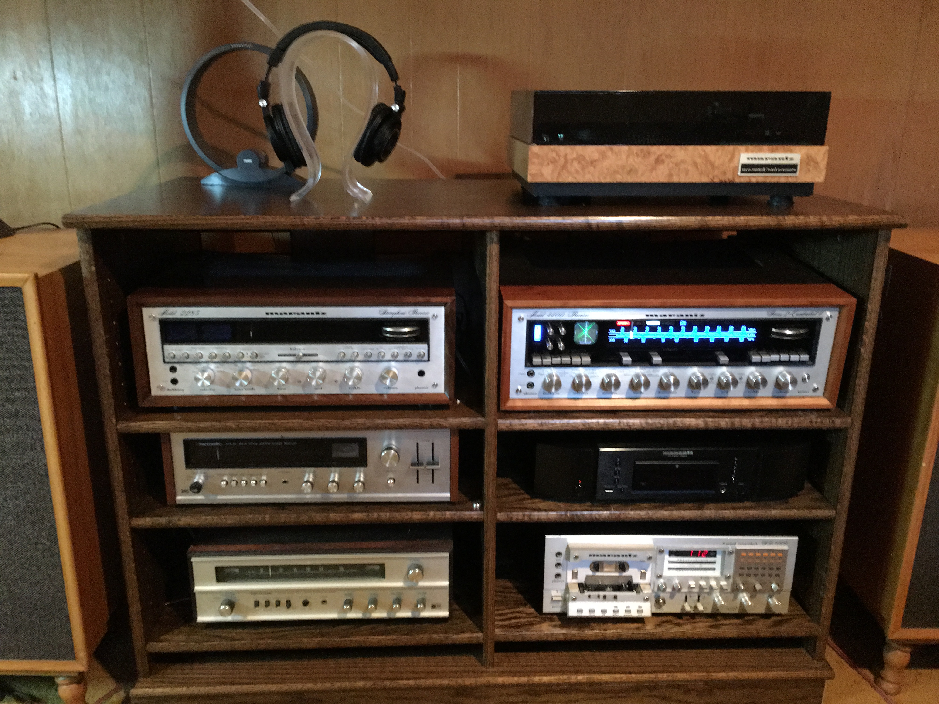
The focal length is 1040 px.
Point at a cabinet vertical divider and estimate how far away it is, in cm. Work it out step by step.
Pixel: (490, 449)
Edge pixels: (490, 666), (494, 231)
Apparent size = sqrt((494 - 490)^2 + (666 - 231)^2) = 435 px
True size ≈ 65.7 cm
Depth = focal length * true size / apparent size = 1040 * 65.7 / 435 = 157.1 cm
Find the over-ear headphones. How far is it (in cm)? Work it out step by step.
Pixel: (377, 119)
Edge pixels: (257, 85), (400, 117)
Apparent size = sqrt((400 - 257)^2 + (117 - 85)^2) = 147 px
True size ≈ 21.8 cm
Depth = focal length * true size / apparent size = 1040 * 21.8 / 147 = 154.2 cm
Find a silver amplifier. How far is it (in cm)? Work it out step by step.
Pixel: (291, 348)
Edge pixels: (133, 348), (452, 348)
Apparent size = 452 - 133 = 319 px
True size ≈ 47.1 cm
Depth = focal length * true size / apparent size = 1040 * 47.1 / 319 = 153.6 cm
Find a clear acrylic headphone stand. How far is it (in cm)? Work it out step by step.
Pixel: (299, 122)
Edge pixels: (310, 34), (353, 197)
Apparent size = sqrt((353 - 310)^2 + (197 - 34)^2) = 169 px
True size ≈ 25.3 cm
Depth = focal length * true size / apparent size = 1040 * 25.3 / 169 = 155.7 cm
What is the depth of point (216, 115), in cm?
184.8
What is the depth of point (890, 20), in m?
1.857
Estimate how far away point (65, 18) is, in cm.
179.1
